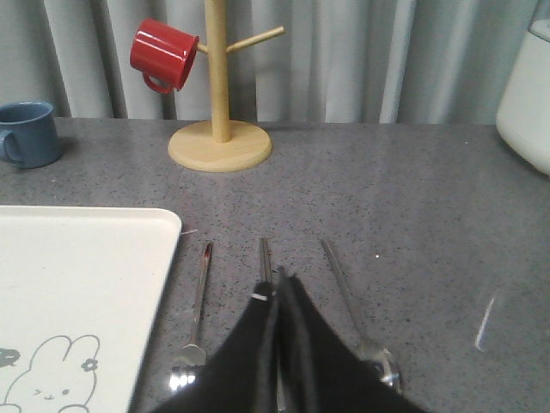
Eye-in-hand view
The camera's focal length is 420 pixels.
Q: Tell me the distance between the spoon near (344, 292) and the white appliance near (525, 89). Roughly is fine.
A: 39cm
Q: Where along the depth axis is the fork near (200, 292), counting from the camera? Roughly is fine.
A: 38cm
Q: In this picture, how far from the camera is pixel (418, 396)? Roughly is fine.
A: 31cm
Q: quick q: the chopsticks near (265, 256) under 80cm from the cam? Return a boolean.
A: True
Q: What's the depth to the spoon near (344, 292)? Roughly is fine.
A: 38cm
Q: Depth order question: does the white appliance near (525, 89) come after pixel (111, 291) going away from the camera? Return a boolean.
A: True
